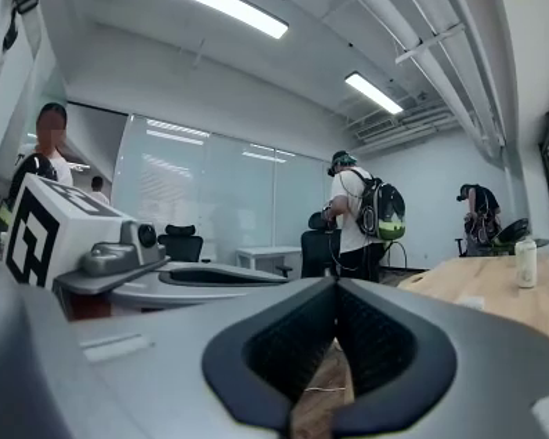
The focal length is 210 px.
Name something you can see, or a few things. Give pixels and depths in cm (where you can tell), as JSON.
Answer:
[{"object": "small white cylindrical container", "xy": [524, 262], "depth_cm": 43.2}, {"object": "wooden table", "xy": [516, 304], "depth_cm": 38.3}, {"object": "backpack", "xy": [386, 210]}]

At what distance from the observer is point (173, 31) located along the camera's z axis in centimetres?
215.4

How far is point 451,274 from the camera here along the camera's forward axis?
2.914ft

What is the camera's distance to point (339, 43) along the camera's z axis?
2.046 metres

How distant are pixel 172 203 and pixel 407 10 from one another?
357.0cm

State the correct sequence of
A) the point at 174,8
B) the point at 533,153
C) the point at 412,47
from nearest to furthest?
1. the point at 412,47
2. the point at 533,153
3. the point at 174,8

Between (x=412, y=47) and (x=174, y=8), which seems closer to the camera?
(x=412, y=47)

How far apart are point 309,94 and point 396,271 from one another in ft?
12.799

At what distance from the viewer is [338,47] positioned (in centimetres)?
212.1

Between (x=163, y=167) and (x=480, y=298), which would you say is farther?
(x=163, y=167)

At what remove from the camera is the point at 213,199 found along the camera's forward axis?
3031mm

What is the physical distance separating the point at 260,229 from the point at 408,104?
11.390ft

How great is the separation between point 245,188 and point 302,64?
2.075 m

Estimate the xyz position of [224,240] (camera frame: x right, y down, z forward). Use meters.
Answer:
(-0.704, 0.307, 3.107)

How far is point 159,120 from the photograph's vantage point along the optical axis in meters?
2.609

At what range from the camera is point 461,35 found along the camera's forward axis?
0.502m

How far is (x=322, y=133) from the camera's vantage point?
3825 mm

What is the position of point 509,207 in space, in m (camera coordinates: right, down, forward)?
(3.480, 0.021, 1.909)
